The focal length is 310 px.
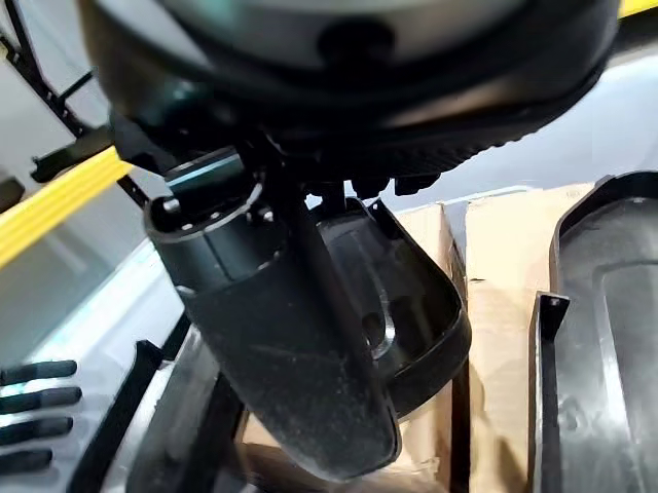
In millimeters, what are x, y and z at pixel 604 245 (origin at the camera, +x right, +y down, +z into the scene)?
(181, -7, 203)

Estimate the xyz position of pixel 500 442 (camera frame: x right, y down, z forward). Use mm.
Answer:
(90, 96, 162)

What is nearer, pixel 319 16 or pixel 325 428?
pixel 319 16

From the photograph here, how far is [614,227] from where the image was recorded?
0.21 m

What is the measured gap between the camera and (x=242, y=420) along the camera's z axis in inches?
9.25

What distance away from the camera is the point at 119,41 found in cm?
4.7

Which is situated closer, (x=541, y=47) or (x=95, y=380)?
(x=541, y=47)

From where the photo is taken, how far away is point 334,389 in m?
0.07

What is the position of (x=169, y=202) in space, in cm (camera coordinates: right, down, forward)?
(-3.2, -1.1, 6.3)

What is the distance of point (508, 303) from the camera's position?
0.691ft

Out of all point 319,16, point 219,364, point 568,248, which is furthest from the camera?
point 568,248

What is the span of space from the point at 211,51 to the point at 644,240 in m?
0.27

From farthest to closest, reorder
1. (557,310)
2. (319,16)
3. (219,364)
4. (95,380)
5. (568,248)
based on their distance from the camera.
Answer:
(95,380), (568,248), (557,310), (219,364), (319,16)

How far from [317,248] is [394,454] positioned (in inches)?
2.73

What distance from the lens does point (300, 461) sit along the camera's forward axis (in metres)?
0.09

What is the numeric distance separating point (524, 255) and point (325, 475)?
21.8cm

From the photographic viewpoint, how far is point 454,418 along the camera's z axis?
185 millimetres

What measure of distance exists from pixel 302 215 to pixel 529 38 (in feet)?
0.15

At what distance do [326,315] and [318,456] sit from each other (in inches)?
1.75

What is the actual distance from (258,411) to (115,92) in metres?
0.07

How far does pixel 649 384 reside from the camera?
0.14m

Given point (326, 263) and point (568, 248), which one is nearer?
point (326, 263)

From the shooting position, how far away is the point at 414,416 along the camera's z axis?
0.18 metres
